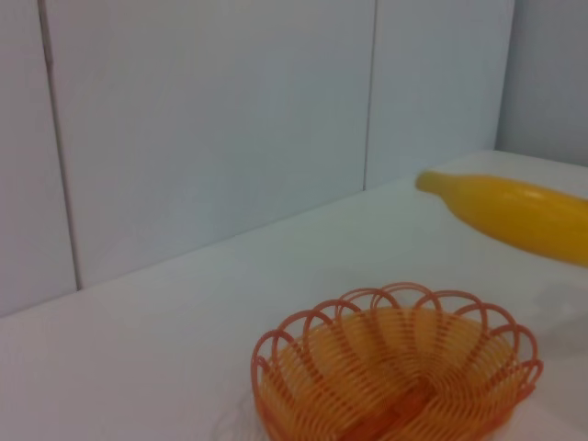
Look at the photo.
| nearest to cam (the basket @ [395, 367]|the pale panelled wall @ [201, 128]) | The basket. |
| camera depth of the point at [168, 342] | 395 millimetres. |
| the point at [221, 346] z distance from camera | 391 millimetres. |
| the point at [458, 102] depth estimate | 822 millimetres. |
